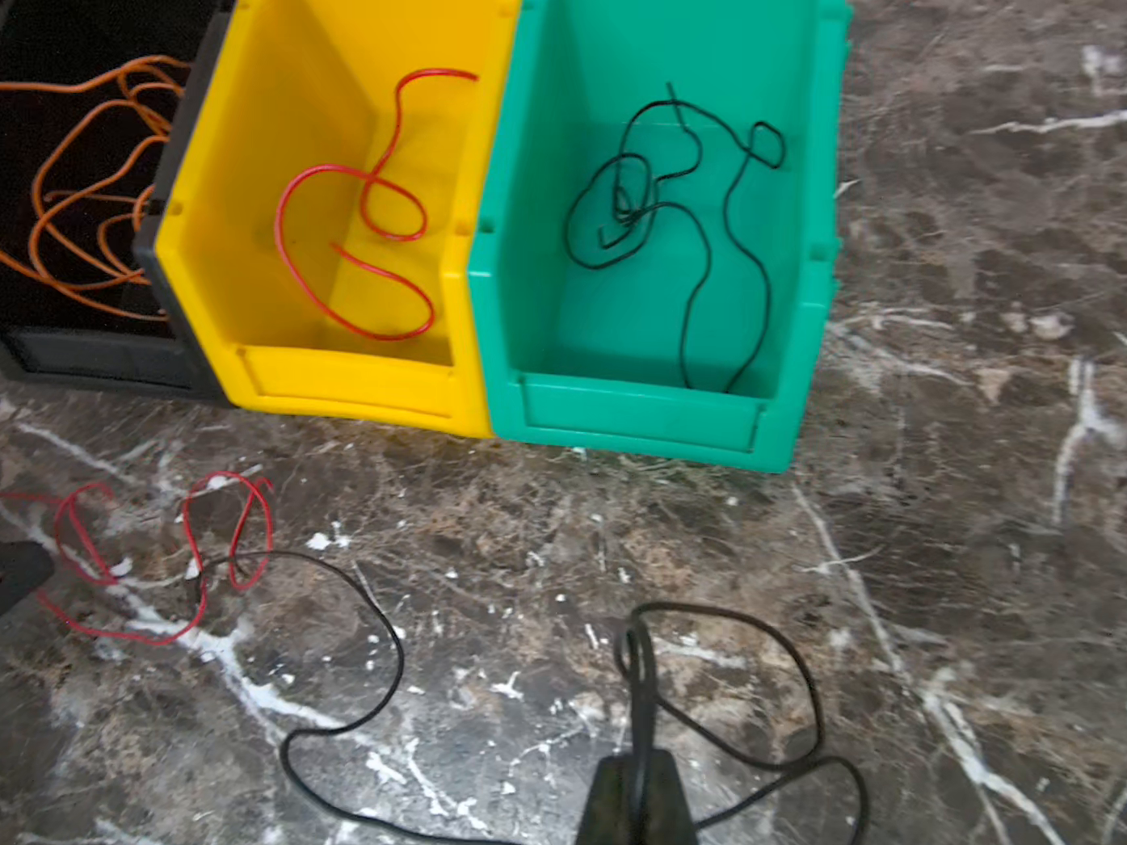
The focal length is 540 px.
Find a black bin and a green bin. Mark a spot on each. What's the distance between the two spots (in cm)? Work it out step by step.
Black bin: pixel (59, 38), depth ≈ 25.3 cm
Green bin: pixel (667, 367), depth ≈ 25.1 cm
Gap in the image plane ≈ 32.0 cm
Depth gap = 25.3 - 25.1 = 0.2 cm
Total distance = sqrt(gap in the image plane^2 + depth gap^2) = sqrt(32.0^2 + 0.2^2) = 32.0 cm
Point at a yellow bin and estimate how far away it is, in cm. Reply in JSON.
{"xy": [317, 55], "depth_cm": 25.1}
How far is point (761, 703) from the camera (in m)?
0.221
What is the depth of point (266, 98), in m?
0.227
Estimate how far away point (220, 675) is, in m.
0.247
